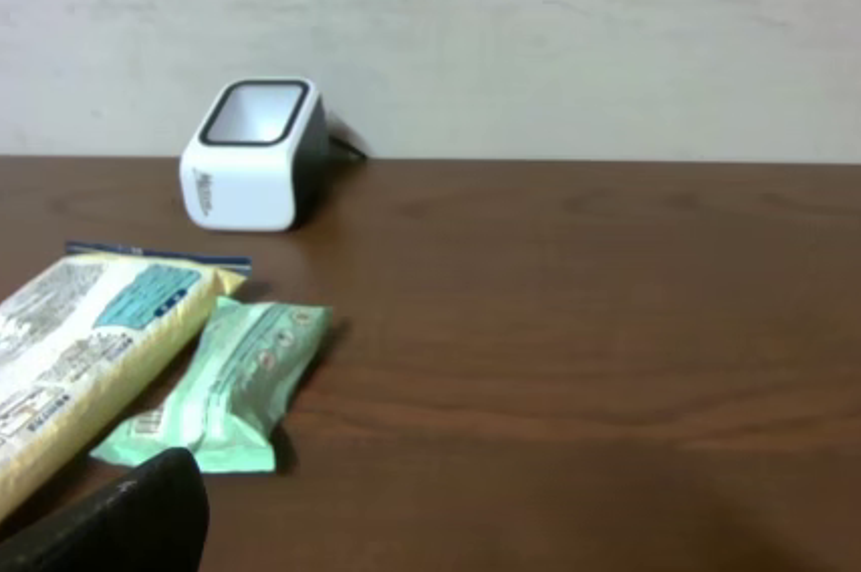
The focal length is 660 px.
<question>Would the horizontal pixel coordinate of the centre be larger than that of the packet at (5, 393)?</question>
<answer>yes</answer>
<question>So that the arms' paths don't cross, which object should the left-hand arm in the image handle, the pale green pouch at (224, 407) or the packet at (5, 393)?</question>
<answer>the packet</answer>
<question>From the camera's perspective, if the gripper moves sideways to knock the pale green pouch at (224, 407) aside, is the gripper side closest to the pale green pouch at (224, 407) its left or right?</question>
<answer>left</answer>
